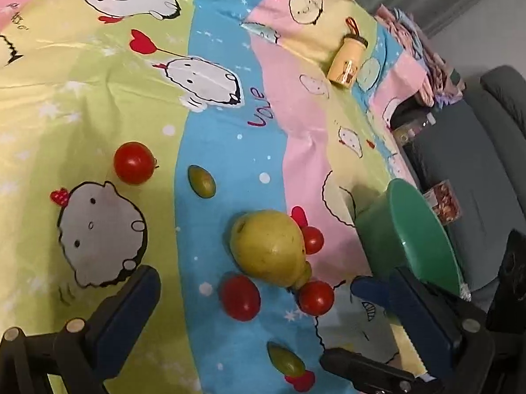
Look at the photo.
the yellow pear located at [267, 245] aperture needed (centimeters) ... 5.2
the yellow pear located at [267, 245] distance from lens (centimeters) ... 18.4
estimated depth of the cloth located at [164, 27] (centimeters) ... 29.7
